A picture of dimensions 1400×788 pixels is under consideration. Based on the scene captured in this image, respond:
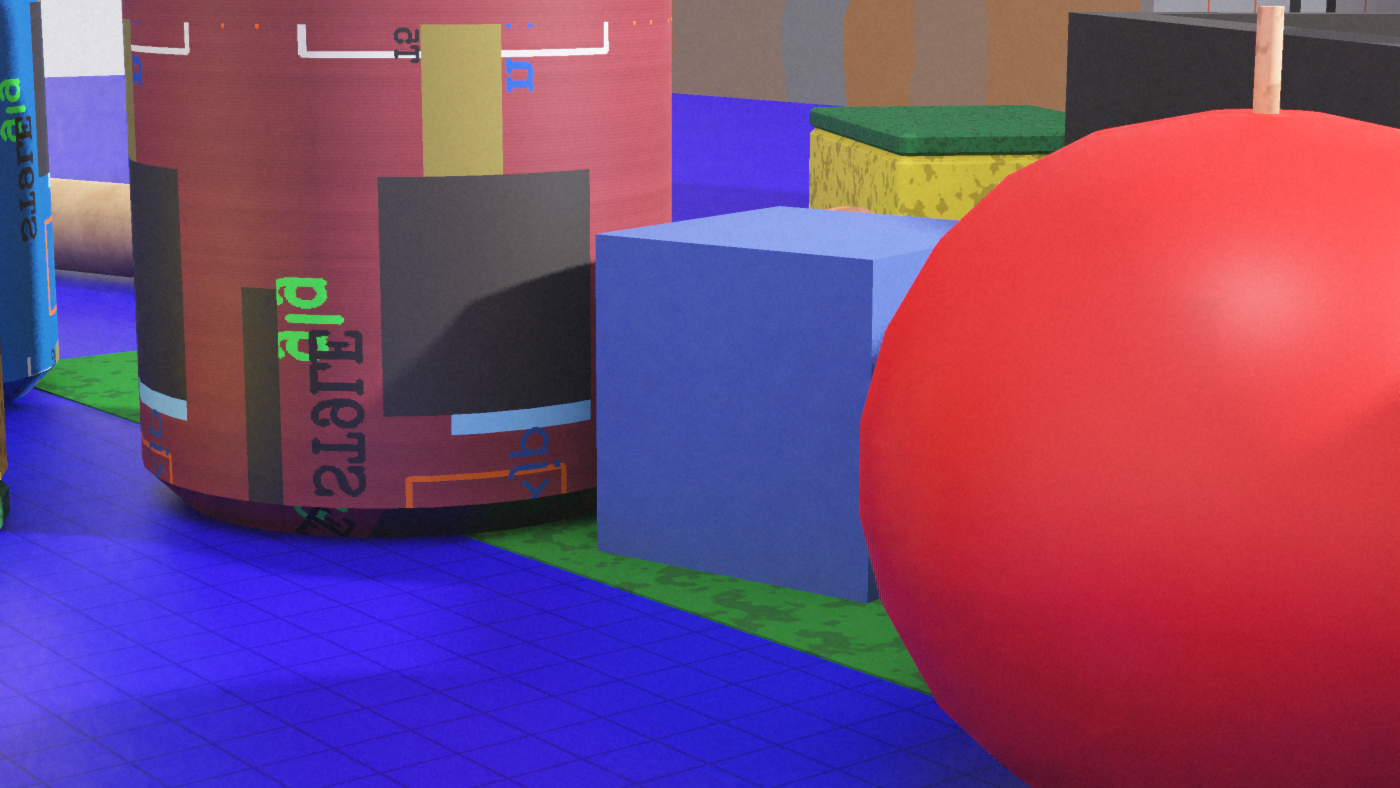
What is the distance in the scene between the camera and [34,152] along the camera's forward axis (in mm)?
440

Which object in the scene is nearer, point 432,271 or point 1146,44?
point 432,271

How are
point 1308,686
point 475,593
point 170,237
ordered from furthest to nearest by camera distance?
point 170,237, point 475,593, point 1308,686

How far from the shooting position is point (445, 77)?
0.326 metres

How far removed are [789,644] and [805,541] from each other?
0.026 meters

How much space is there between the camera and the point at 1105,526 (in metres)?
0.194

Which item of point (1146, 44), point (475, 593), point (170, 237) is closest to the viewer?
point (475, 593)

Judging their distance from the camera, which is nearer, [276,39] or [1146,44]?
[276,39]

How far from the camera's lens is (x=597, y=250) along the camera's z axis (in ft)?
1.074

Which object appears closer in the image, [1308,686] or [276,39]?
[1308,686]

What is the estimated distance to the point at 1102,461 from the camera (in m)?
0.194

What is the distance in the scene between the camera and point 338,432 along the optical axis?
33.4 centimetres

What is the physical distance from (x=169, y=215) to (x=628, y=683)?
0.115m

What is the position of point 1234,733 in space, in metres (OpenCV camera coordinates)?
(0.046, 0.029, 0.196)

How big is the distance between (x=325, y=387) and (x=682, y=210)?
1.521ft

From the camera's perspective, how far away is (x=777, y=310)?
0.310 metres

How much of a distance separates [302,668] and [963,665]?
0.103m

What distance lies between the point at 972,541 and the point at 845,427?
0.103 m

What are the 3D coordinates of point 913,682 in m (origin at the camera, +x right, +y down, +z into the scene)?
(0.026, 0.035, 0.275)

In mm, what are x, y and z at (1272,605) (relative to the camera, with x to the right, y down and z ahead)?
(48, 18, 191)

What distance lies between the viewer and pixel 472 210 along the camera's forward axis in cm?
33.0

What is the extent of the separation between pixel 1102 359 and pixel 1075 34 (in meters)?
0.280

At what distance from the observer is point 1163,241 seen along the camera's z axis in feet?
0.652
